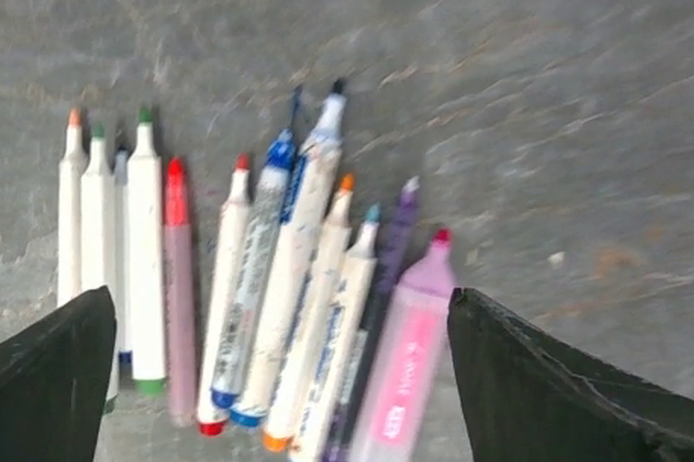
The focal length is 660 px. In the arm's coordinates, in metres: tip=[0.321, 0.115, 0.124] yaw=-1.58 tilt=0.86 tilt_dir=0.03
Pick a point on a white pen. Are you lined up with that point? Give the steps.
White pen: pixel (321, 149)
Where the gripper would land if lowered vertically: (297, 264)
Error right in the picture ≈ 0.010 m
Error up in the picture ≈ 0.044 m
Picture right, in the arm's axes = (cos(yaw), sin(yaw)) = (cos(-1.58), sin(-1.58)) = (-0.009, -1.000)
Picture up, in the arm's axes = (-sin(yaw), cos(yaw)) = (1.000, -0.009)
Move = error right × picture right + error up × picture up = 0.010 × (-0.009, -1.000) + 0.044 × (1.000, -0.009) = (0.044, -0.010) m
Target = tip + move = (0.321, 0.115) + (0.044, -0.010) = (0.365, 0.105) m
Distance to move = √(0.044² + (-0.010)²) = 0.045 m
Lined up (within 0.02 m)? 0.045 ≥ 0.02, so no
